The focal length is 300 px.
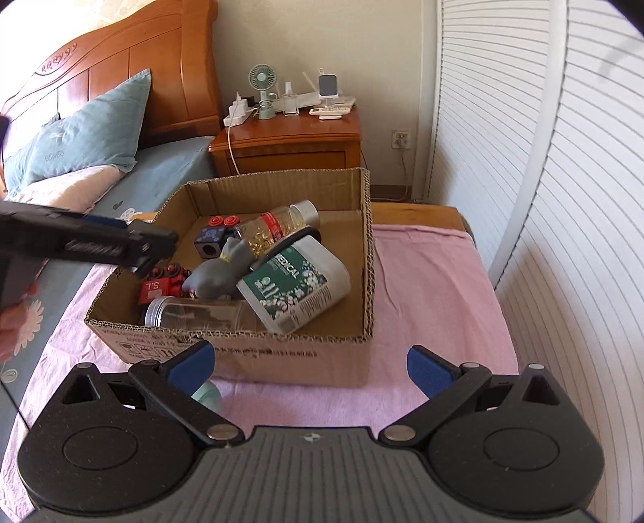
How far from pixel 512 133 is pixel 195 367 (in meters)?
0.708

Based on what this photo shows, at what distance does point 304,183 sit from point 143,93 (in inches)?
37.62

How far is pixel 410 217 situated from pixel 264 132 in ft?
2.139

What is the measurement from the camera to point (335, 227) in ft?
1.207

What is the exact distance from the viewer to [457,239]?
1.158ft

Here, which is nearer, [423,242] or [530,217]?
[423,242]

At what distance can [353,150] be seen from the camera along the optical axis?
33.05 inches

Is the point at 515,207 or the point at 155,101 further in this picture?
the point at 155,101

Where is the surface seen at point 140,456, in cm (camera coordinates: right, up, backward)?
(-3.4, -3.5, -4.3)

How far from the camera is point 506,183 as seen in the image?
569mm

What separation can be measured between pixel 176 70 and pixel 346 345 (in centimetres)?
113.9

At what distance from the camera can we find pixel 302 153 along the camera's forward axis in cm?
85.4

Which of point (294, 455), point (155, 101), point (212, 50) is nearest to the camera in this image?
point (294, 455)

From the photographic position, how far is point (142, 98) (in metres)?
0.829

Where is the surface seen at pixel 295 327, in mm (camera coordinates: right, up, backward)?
(-15, -42, -244)

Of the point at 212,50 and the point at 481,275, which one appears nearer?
the point at 481,275

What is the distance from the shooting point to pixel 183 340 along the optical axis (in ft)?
0.664

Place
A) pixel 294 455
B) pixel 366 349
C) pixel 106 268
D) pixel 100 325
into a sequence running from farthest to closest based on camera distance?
pixel 106 268, pixel 100 325, pixel 366 349, pixel 294 455

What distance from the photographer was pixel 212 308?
0.235m

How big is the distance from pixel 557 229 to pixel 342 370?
0.423 meters

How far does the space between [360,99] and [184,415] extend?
1.260 metres

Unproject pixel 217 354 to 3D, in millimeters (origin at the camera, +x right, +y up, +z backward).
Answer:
(-72, -58, -209)

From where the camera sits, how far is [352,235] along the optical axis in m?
0.354
